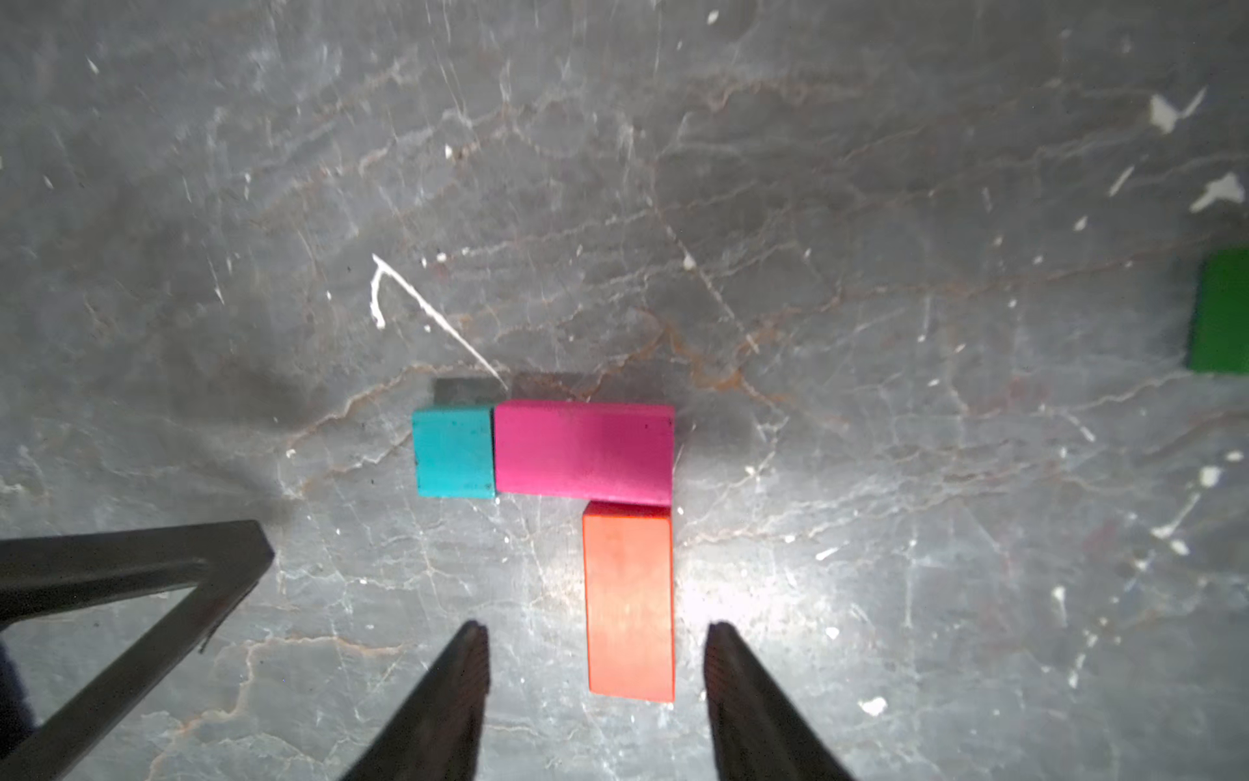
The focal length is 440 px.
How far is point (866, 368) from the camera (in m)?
0.14
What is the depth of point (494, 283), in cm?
15.8
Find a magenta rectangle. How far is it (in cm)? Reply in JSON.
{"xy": [585, 450], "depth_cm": 14.3}
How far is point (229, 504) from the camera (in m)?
0.19
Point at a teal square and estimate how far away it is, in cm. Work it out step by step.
Location: (453, 454)
Edges: (452, 408), (455, 497)
Size in the image = √((455 - 452)² + (497 - 408)²) = 89 px
Physical size ≈ 2.9 cm
Distance from the camera = focal length · physical size / size in the image = 440 · 2.9 / 89 = 14.3 cm
